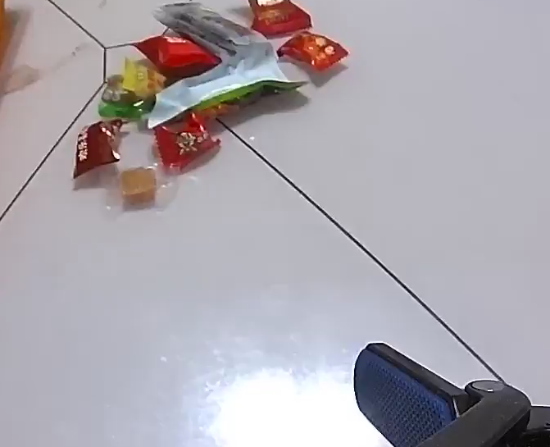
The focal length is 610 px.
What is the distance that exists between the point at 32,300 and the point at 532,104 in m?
0.369

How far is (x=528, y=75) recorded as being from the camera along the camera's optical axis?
0.442m

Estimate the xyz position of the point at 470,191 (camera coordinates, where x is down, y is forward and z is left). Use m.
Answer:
(-0.019, 0.375, -0.125)

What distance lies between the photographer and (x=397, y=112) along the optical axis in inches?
16.46

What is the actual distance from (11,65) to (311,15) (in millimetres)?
254

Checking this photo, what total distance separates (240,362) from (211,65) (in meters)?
0.213

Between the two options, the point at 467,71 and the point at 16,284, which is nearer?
the point at 16,284

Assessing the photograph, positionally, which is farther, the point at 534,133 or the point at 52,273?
the point at 534,133

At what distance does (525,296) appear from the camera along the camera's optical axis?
12.98 inches

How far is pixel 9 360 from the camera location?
308 mm

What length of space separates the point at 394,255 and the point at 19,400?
8.74 inches

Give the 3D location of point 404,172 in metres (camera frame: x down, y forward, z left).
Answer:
(-0.031, 0.385, -0.083)

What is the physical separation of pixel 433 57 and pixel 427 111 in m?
0.062

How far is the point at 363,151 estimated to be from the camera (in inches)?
15.56

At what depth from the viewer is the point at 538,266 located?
34.1 cm

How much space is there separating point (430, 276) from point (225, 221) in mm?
125

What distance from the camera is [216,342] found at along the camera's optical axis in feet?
1.039

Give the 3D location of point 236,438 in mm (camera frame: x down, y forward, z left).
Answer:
(104, 286, 16)

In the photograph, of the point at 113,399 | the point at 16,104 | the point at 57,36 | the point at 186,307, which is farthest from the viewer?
the point at 57,36

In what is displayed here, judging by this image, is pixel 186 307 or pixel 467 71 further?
pixel 467 71

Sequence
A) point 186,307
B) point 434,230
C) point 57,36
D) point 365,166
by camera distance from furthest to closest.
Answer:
point 57,36 > point 365,166 > point 434,230 > point 186,307

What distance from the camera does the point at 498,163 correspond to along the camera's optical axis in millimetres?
389

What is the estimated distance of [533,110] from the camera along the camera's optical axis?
419mm
